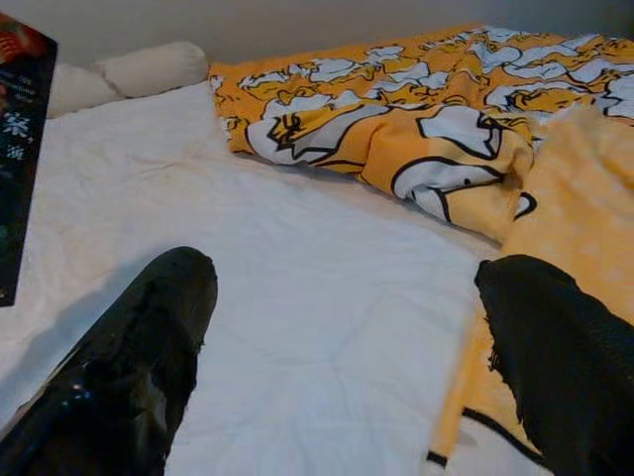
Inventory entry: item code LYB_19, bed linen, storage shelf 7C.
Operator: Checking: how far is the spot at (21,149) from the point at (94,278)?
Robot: 6.8 inches
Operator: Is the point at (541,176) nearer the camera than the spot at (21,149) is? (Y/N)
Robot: N
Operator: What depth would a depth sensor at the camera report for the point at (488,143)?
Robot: 15.9 inches
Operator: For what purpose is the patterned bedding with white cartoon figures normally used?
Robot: It is normally used to cover a person and provide warmth in bed.
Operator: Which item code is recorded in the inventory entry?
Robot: The recorded item code is LYB_19.
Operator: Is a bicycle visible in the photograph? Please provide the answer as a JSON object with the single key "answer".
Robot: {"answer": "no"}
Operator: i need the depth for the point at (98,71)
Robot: 42.1 inches
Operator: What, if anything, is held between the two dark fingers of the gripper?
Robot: Nothing is held
